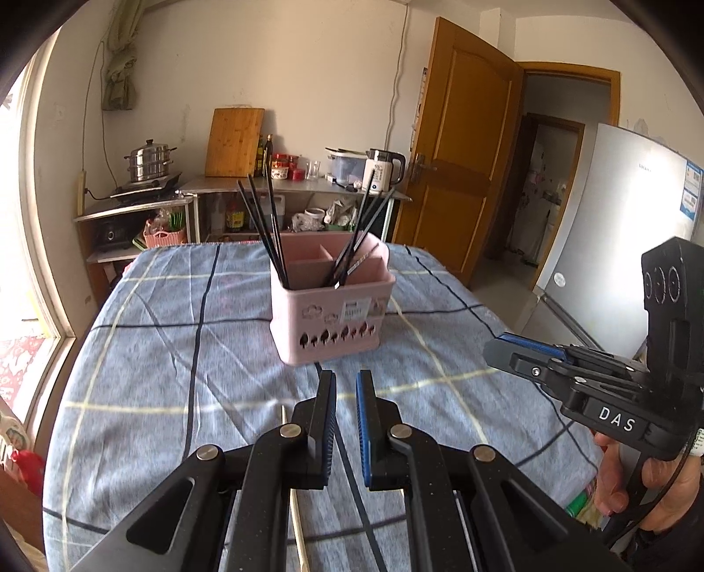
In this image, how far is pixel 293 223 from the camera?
158.0 cm

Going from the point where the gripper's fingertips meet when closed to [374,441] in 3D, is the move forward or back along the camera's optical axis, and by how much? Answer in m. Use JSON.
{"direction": "back", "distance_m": 0.055}

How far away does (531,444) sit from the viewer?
0.27m

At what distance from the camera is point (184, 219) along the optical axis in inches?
43.73

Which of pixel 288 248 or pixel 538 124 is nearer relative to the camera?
pixel 288 248

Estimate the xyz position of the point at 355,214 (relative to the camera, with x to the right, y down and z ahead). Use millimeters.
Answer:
(41, -587, 1638)

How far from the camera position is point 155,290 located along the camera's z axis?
0.41 meters

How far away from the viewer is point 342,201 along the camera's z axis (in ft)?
4.93

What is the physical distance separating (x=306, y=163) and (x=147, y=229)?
3.298 ft

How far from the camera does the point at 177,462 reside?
0.644 feet

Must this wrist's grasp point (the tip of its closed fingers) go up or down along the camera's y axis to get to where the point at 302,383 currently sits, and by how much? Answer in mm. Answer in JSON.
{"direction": "down", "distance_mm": 56}

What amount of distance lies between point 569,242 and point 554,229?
2026mm

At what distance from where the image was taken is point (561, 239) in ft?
6.81

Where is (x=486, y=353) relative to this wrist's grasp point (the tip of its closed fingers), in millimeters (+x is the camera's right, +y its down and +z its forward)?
(87, -6, 24)

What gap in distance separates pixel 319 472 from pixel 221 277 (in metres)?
0.49

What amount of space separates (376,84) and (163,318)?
1791mm

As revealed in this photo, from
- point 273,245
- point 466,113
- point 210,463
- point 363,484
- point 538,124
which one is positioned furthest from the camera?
point 538,124

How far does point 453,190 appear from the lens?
1.51m

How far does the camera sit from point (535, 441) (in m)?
0.27

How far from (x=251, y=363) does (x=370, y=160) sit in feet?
4.12

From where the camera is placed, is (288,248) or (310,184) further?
(310,184)

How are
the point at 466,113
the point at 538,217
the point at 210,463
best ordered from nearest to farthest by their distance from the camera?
the point at 210,463 < the point at 466,113 < the point at 538,217

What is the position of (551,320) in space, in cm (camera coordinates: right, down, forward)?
(79.8, 5.0, 84.7)

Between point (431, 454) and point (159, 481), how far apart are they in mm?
262

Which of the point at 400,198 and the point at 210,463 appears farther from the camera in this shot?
the point at 400,198

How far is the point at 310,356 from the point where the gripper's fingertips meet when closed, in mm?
225

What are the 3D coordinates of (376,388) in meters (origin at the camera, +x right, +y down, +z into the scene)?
(0.035, 0.101, 0.330)
